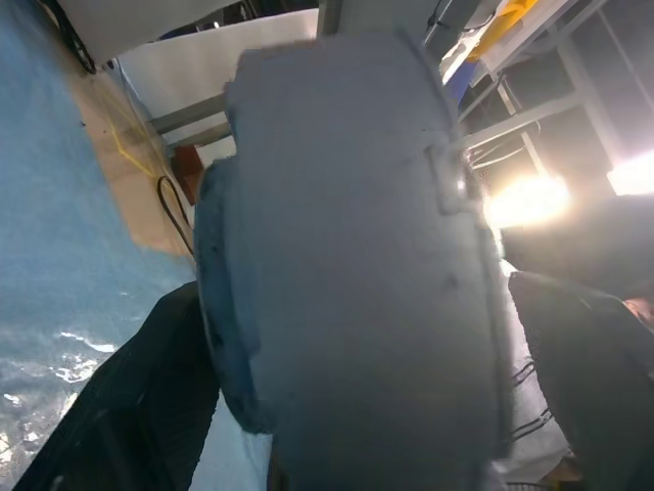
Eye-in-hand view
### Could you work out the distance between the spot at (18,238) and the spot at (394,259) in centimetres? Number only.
26.8

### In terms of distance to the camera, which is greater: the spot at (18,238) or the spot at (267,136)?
spot at (18,238)

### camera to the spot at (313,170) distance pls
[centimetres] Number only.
6.3

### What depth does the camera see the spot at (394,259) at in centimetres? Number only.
6.0

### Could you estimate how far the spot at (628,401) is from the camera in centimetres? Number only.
6.2

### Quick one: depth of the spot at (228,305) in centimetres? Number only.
6.5

